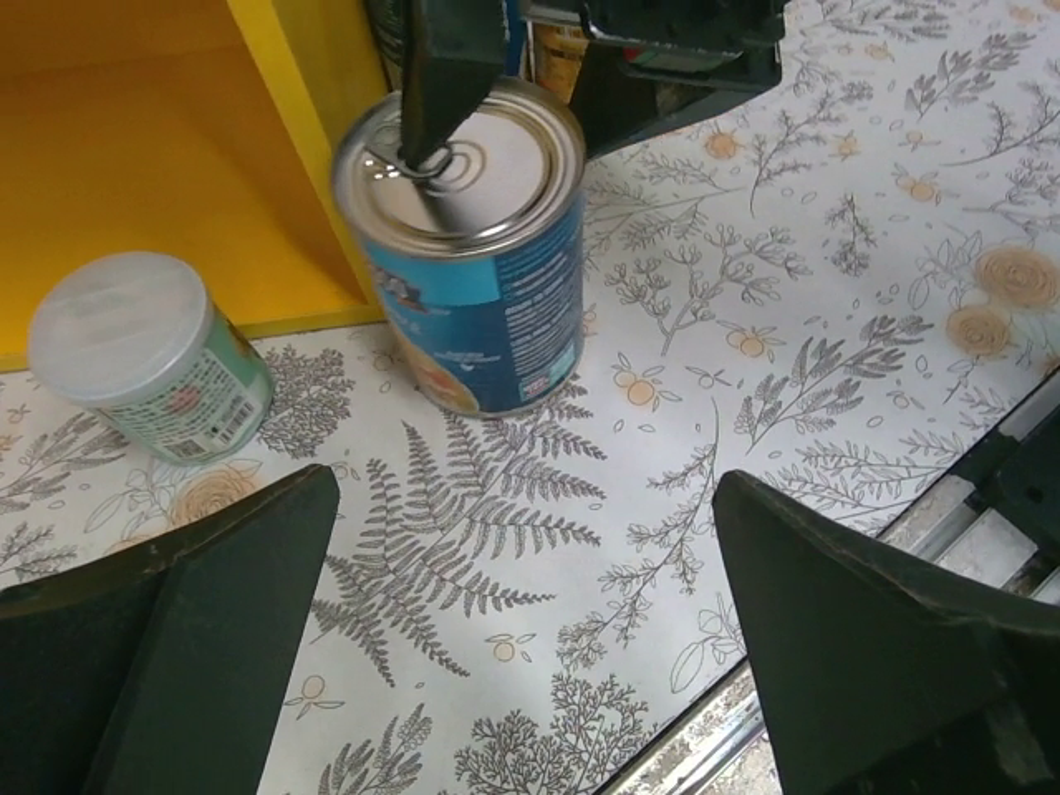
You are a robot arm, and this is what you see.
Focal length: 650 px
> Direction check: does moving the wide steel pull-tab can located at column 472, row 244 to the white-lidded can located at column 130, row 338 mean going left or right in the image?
left
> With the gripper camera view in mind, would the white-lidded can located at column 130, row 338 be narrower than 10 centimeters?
yes
